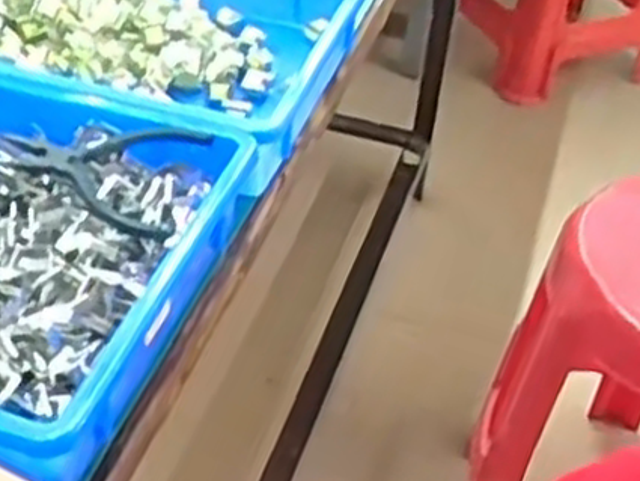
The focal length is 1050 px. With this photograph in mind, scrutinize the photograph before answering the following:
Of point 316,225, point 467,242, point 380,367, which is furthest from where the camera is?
point 467,242

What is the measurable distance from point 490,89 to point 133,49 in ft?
4.211

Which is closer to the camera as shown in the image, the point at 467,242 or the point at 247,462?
the point at 247,462

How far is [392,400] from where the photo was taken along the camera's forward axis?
55.57 inches

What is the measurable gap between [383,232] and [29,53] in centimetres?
79.2

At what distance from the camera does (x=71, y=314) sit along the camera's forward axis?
51.6 centimetres

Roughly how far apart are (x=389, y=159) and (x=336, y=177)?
0.096m

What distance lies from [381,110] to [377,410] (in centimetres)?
80.6

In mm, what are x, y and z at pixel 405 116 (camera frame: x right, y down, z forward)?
(167, -242, 2060)

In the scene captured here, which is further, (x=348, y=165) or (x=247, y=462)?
(x=348, y=165)

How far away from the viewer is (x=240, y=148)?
1.902 ft

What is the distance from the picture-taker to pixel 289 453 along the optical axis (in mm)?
1310

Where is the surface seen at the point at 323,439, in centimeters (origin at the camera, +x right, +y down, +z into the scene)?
(0.3, 25.9, 138.6)

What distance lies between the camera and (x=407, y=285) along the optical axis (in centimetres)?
201.4

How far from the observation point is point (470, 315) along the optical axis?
2.098 m

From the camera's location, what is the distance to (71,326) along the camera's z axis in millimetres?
514

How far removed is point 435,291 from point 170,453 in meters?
0.757

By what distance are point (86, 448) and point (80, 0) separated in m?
0.387

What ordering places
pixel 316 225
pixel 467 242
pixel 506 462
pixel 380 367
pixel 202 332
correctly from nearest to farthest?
pixel 202 332, pixel 506 462, pixel 380 367, pixel 316 225, pixel 467 242

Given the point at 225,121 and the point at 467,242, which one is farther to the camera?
the point at 467,242

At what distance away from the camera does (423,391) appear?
140.9cm

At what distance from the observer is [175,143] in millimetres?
596

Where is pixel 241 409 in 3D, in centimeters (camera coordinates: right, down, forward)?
(-11.0, 23.6, 148.2)
